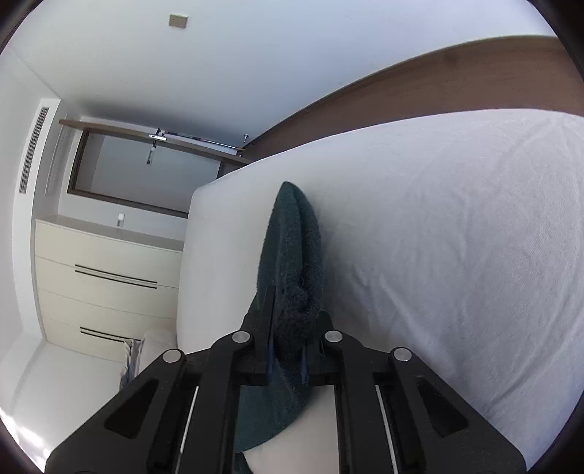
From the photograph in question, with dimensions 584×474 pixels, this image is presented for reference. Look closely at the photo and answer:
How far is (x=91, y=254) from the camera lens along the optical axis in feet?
6.796

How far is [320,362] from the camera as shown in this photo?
73mm

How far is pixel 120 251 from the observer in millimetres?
2288

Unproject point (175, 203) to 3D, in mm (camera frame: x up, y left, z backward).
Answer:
(524, 1702, -3191)

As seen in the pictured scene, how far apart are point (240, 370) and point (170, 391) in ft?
0.087

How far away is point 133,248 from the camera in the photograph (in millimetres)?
2381

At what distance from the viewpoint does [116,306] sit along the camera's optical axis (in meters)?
2.276

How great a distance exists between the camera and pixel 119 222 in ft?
7.794

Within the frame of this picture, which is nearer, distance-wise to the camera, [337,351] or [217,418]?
[217,418]

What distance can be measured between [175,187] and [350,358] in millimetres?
3740

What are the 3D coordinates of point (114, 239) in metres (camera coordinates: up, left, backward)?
(-0.034, 2.123, -2.218)

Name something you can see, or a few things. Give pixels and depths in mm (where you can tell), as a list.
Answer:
- cream dresser [106, 280]: 2195 mm
- brown headboard [456, 84]

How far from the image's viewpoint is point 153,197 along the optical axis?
3.073 meters

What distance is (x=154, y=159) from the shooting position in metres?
3.187

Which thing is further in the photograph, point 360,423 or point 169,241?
point 169,241

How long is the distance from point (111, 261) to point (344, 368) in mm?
3108

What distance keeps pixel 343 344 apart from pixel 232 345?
4.2 centimetres
